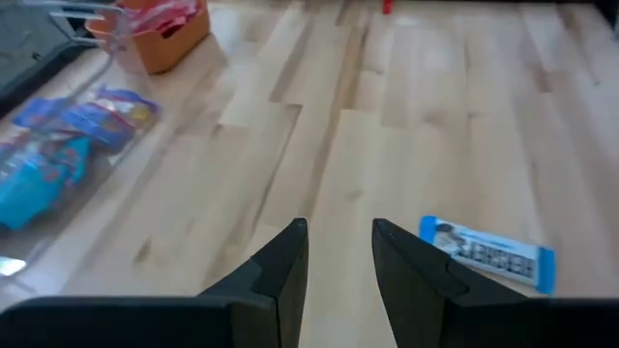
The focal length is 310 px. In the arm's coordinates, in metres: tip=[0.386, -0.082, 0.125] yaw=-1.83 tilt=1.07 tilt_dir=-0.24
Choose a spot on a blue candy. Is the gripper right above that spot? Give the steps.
Blue candy: pixel (486, 253)
Spot straight below the gripper: (335, 333)
Error right in the image ≈ 0.109 m
Error up in the image ≈ 0.048 m
Image right, in the arm's axes = (cos(yaw), sin(yaw)) = (cos(-1.83), sin(-1.83)) = (-0.256, -0.967)
Image up, in the arm's axes = (-sin(yaw), cos(yaw)) = (0.967, -0.256)
Move = error right × image right + error up × image up = 0.109 × (-0.256, -0.967) + 0.048 × (0.967, -0.256) = (0.019, -0.118) m
Target = tip + move = (0.386, -0.082) + (0.019, -0.118) = (0.405, -0.200) m
Distance to move = √(0.019² + (-0.118)²) = 0.120 m
Lined up (within 0.02 m)? 0.120 ≥ 0.02, so no
